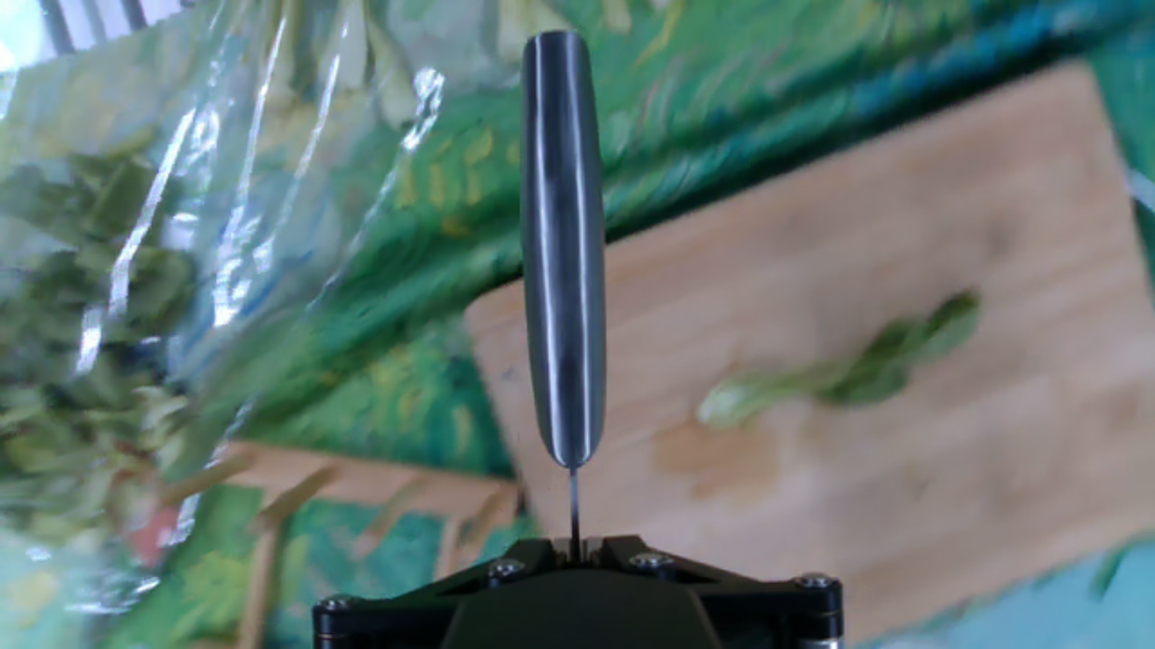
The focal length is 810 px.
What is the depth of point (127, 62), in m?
0.416
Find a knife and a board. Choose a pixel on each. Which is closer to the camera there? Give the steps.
Knife: pixel (565, 253), depth ≈ 16.1 cm
Board: pixel (1011, 271), depth ≈ 40.9 cm
Compare the depths: 16.1 < 40.9
Closer: knife
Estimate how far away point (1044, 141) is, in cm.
40.5
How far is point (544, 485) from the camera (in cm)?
41.7
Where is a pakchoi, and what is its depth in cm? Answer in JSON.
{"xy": [849, 368], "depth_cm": 41.0}
